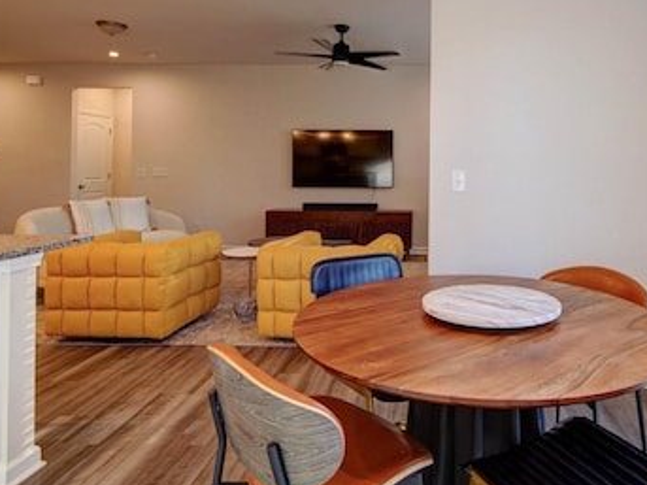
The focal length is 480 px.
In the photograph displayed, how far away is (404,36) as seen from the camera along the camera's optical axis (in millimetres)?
5077

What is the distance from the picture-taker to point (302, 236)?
13.1ft

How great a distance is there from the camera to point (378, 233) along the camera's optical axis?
668 centimetres

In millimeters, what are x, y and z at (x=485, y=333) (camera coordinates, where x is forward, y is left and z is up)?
(1340, -461, -245)

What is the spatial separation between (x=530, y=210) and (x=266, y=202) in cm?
516

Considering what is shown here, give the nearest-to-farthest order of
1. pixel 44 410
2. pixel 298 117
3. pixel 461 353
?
pixel 461 353 < pixel 44 410 < pixel 298 117

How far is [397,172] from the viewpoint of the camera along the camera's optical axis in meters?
6.83

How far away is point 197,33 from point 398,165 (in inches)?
121

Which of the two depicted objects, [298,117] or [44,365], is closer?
[44,365]

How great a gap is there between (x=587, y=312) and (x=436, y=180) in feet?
4.35

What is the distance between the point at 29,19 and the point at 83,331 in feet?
11.1

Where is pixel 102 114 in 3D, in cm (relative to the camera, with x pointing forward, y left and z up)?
(777, 314, 199)

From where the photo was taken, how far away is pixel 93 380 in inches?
129

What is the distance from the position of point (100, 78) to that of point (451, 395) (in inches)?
305

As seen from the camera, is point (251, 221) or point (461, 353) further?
point (251, 221)

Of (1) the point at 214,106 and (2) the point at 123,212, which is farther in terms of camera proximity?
(1) the point at 214,106

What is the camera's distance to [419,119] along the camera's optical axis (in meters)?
6.62

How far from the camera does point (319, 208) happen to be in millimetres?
7004

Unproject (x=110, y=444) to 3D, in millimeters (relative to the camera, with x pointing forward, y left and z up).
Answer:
(2538, 873, -836)

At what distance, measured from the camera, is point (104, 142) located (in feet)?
25.8

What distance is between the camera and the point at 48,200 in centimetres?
783

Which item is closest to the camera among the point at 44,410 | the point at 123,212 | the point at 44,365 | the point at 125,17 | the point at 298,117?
the point at 44,410

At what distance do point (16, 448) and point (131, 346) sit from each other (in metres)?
1.59
